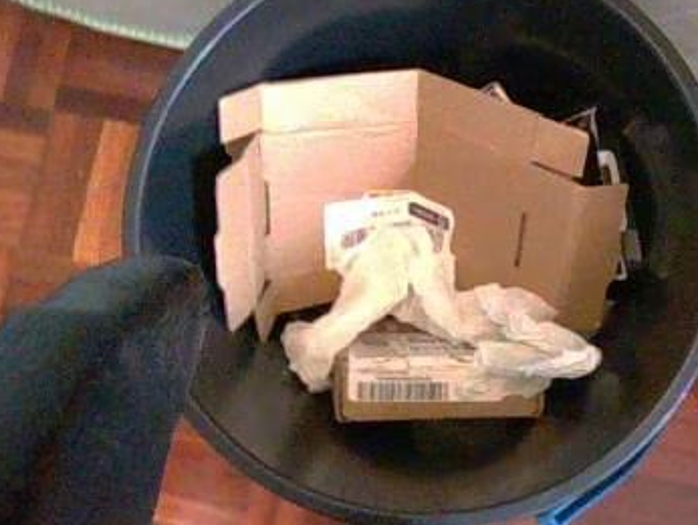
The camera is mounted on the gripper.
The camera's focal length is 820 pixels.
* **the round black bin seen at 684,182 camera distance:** 16.3 in.
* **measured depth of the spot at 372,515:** 14.8 in.
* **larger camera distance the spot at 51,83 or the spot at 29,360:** The spot at 51,83.
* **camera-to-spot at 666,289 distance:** 16.9 in.
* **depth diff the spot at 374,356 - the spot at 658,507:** -5.2 in.
